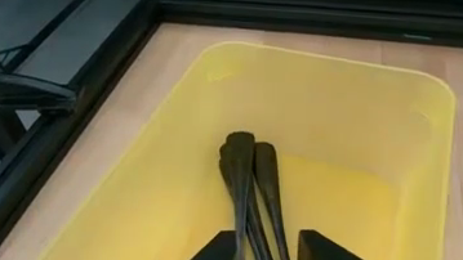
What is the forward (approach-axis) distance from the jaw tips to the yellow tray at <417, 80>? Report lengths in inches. 4.1 inches
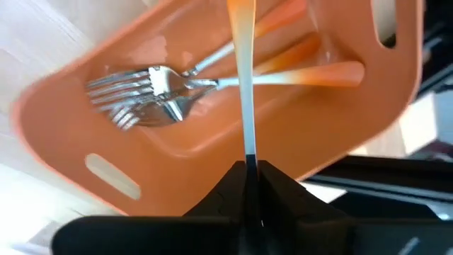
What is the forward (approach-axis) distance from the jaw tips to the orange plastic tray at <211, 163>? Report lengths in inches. 3.8 inches
